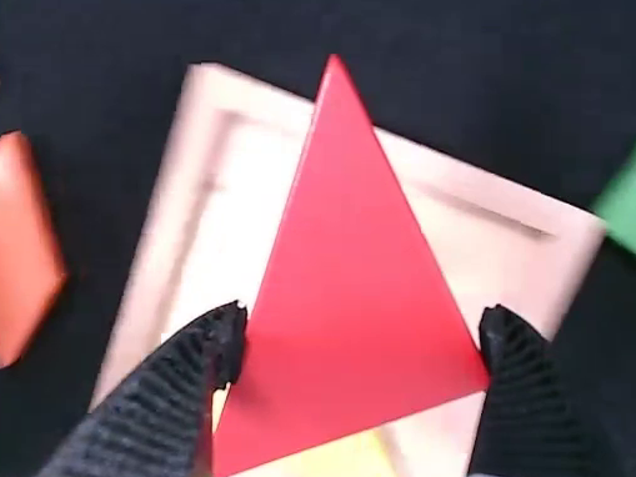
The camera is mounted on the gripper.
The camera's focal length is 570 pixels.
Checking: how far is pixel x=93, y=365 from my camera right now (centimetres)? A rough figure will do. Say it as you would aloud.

nineteen centimetres

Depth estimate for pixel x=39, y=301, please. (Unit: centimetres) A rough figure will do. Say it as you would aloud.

eighteen centimetres

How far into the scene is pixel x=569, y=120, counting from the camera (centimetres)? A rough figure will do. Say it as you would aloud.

sixteen centimetres

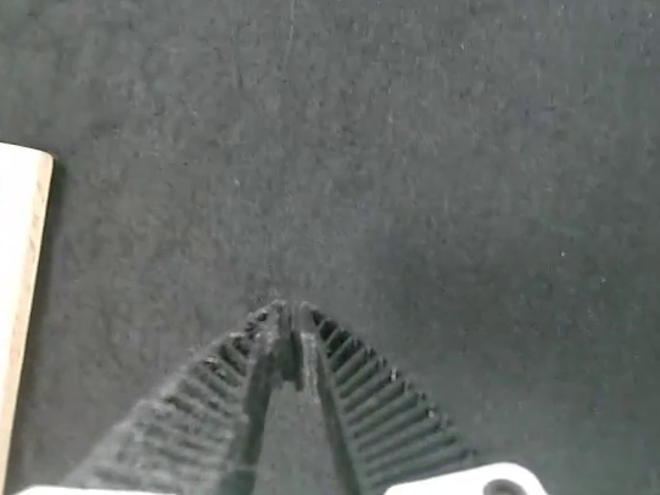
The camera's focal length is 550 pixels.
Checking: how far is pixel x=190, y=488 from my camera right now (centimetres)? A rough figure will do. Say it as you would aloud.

eight centimetres

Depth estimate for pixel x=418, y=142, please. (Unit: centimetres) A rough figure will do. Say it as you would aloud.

seventeen centimetres

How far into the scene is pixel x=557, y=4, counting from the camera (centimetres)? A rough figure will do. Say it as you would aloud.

seventeen centimetres

